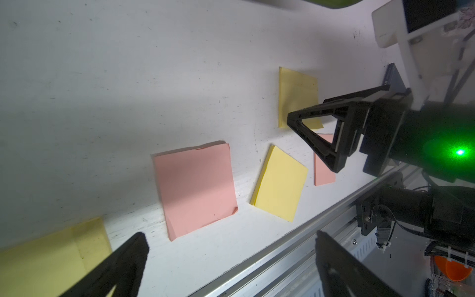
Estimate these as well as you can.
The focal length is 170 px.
Would pushing the aluminium rail at pixel (295, 244) to the right, as seen from the camera, move it toward the pink note at pixel (196, 188)?

no

If a ripple spread out evenly in all directions from the camera, which object would it pass first, the aluminium rail at pixel (295, 244) or the pink note at pixel (196, 188)?

the pink note

Imagine walking toward the camera from a point far beyond both objects along its line of sight. Which would you reach second, the aluminium rail at pixel (295, 244) or the pink note at pixel (196, 188)?

the pink note

In the camera view, does sliding the aluminium rail at pixel (295, 244) away from the pink note at pixel (196, 188) mean moving it left or right?

right

